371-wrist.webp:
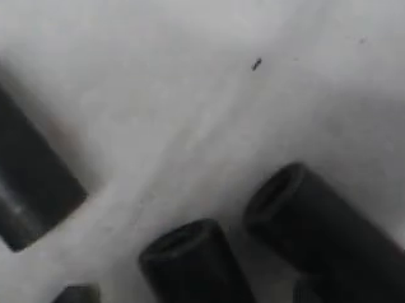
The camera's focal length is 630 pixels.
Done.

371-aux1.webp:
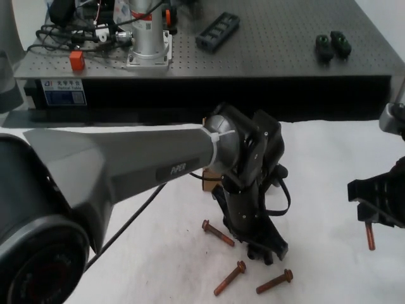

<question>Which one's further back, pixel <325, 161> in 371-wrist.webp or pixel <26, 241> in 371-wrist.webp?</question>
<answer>pixel <325, 161> in 371-wrist.webp</answer>
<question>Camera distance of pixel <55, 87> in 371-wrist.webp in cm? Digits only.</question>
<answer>13.1</answer>
